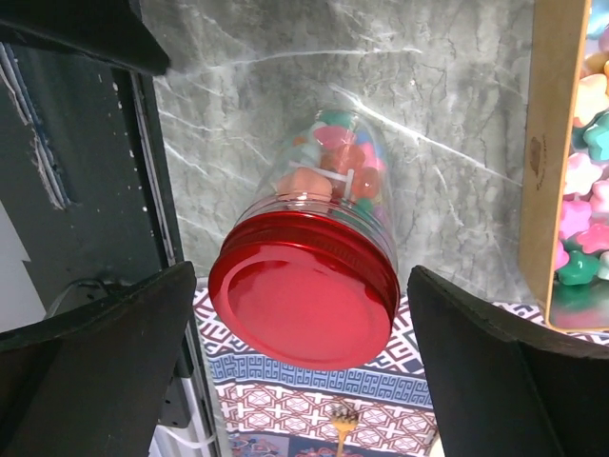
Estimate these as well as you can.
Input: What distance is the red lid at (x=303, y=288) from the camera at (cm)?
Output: ~12.4 centimeters.
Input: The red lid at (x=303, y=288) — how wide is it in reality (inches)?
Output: ~2.4 inches.
